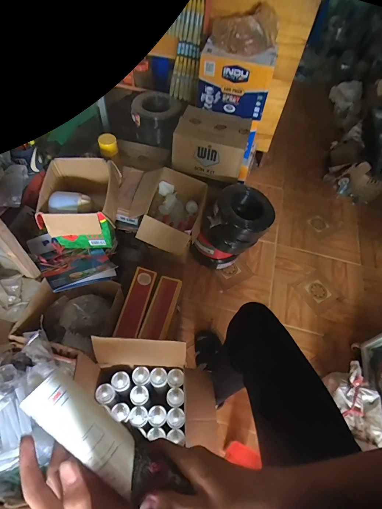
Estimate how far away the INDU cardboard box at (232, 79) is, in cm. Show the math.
Endpoints: (274, 47), (257, 121)
True size ≈ 30.5 cm
Size in pixels = √((274 - 257)² + (121 - 47)²) = 76 px
Focal length ≈ 290 px
Depth = focal length × true size / size in pixels = 290 × 30.5 / 76 = 116.4 cm
